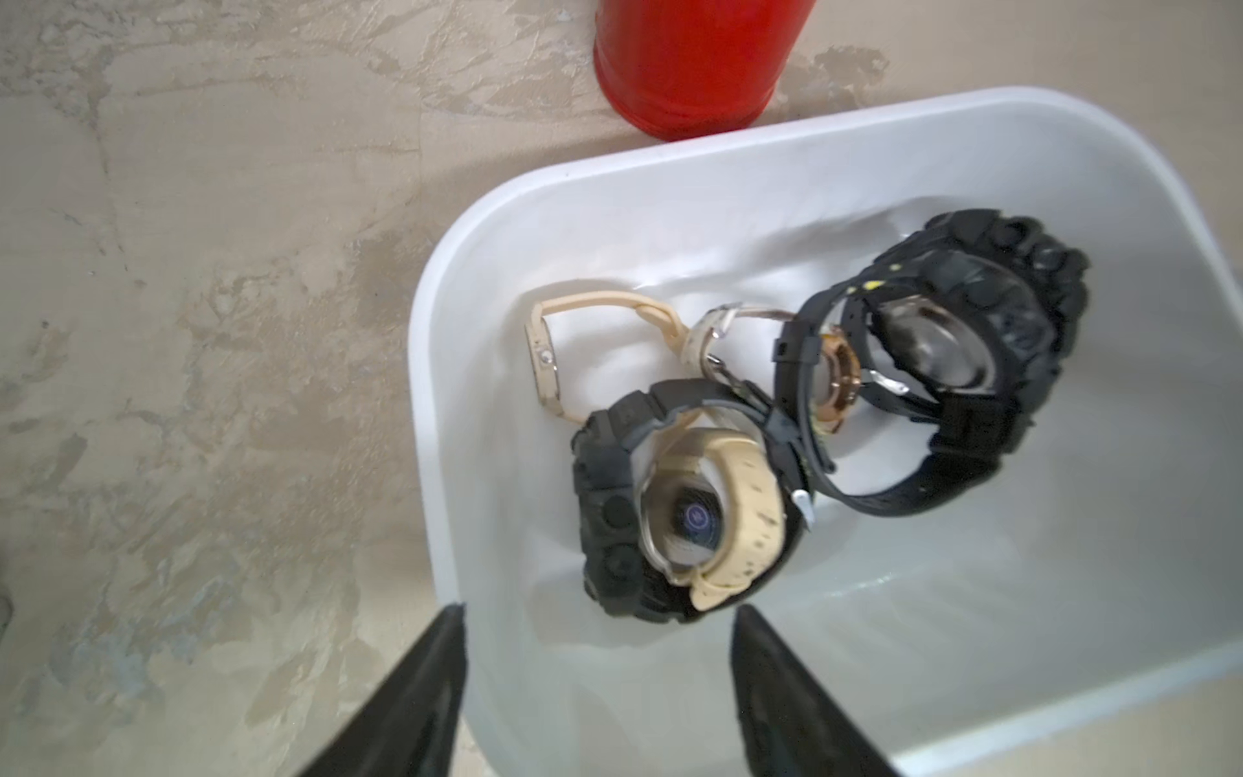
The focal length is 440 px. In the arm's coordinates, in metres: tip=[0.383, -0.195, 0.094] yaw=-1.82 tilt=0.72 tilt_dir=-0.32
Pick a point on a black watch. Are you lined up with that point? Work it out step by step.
Black watch: at (968, 300)
Spot straight below the gripper: (595, 595)
Gap right in the image: about 0.114 m
Gap up in the image: about 0.079 m
Image right, in the arm's axes = (cos(yaw), sin(yaw)) = (cos(-1.82), sin(-1.82)) = (-0.247, -0.969)
Image up, in the arm's axes = (-sin(yaw), cos(yaw)) = (0.969, -0.247)
Move = gap right * image right + gap up * image up = 0.114 * (-0.247, -0.969) + 0.079 * (0.969, -0.247) = (0.048, -0.130) m
New position = tip + move = (0.383, -0.195) + (0.048, -0.130) = (0.431, -0.325) m
Distance to move = sqrt(0.048^2 + (-0.130)^2) = 0.139 m
Lined up (within 0.02 m)? 0.139 >= 0.02, so no
